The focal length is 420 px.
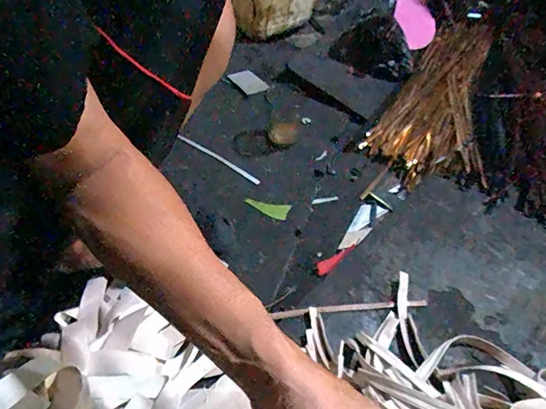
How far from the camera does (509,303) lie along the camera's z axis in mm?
571

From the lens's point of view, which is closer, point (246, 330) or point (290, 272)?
point (246, 330)

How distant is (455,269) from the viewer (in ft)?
2.01

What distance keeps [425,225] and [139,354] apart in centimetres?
46.0

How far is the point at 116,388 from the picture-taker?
1.574 ft

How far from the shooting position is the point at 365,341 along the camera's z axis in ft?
1.74

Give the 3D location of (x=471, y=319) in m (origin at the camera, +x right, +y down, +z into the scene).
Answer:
(0.266, 0.153, 0.567)

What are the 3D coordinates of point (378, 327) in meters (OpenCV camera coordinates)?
(0.140, 0.163, 0.559)

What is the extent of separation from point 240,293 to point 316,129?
1.781 feet

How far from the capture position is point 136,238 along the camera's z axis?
324mm

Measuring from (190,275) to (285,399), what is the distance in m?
0.11

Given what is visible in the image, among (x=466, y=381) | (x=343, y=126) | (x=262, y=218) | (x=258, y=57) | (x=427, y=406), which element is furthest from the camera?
(x=258, y=57)

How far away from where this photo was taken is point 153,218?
0.33 meters

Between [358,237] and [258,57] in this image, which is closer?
[358,237]

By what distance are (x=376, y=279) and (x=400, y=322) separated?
7.3cm

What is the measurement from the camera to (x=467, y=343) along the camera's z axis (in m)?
0.54

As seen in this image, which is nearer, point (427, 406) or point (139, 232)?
point (139, 232)

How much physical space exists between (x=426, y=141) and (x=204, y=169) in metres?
0.41

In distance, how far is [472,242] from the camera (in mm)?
632

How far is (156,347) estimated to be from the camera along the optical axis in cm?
53.1

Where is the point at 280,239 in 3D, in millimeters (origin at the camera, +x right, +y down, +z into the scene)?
(12, 55, 651)

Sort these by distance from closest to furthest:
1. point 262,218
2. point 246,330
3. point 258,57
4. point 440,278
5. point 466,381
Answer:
1. point 246,330
2. point 466,381
3. point 440,278
4. point 262,218
5. point 258,57

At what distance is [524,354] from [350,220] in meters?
0.29
